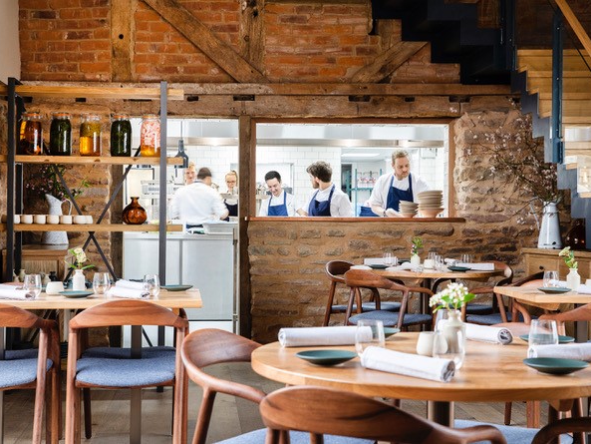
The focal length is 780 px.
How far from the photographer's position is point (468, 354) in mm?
2557

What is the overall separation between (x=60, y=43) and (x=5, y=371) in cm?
439

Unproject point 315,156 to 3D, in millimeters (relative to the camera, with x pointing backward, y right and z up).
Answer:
(-10913, 277, 915)

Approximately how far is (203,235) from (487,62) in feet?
11.8

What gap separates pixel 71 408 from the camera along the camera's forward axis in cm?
359

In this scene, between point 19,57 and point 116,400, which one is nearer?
point 116,400

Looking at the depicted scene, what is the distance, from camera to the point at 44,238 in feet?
22.2

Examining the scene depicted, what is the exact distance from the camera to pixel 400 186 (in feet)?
27.1

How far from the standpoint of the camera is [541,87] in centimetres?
658

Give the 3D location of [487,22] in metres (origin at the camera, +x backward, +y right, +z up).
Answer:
(-7.60, 1.87, 1.93)

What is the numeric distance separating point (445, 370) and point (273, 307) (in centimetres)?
539

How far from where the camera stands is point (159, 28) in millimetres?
7371

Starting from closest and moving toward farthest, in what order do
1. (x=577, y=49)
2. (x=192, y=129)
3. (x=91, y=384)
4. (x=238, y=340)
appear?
1. (x=238, y=340)
2. (x=91, y=384)
3. (x=577, y=49)
4. (x=192, y=129)

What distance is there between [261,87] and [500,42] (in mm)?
2201

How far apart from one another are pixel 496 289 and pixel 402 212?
280 cm

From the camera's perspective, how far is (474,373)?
2233 mm

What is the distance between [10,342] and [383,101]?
3.99 m

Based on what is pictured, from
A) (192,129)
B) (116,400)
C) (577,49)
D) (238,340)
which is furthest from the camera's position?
(192,129)

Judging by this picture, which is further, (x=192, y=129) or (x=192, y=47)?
(x=192, y=129)

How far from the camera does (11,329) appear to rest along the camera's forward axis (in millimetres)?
5511

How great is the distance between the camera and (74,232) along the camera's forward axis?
7.18 metres

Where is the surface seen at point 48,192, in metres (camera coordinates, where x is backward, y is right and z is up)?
(-6.96, -2.19, 0.26)

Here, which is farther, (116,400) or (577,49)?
(577,49)
